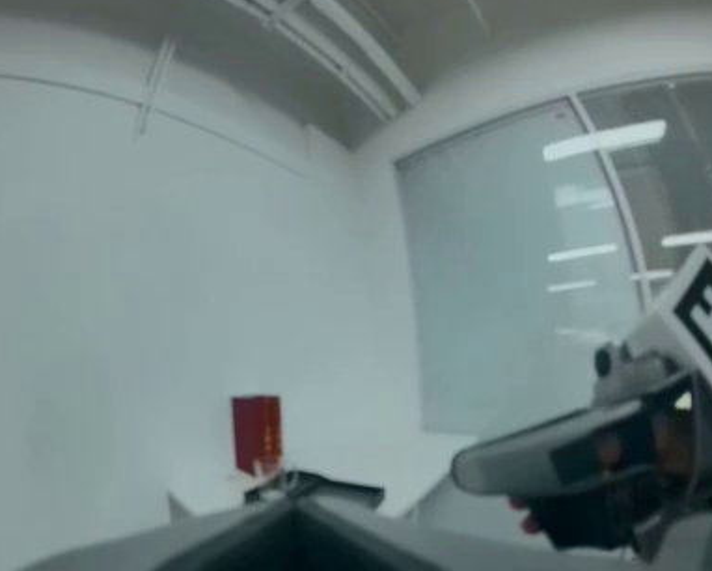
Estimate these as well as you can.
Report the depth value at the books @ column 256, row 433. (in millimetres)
743 mm

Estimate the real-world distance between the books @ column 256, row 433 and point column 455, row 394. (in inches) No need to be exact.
41 in

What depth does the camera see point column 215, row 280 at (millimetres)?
941 mm

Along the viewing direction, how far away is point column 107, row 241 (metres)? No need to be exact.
0.66 m

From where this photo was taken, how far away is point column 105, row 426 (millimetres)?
499 mm

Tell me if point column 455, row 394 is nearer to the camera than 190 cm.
Yes

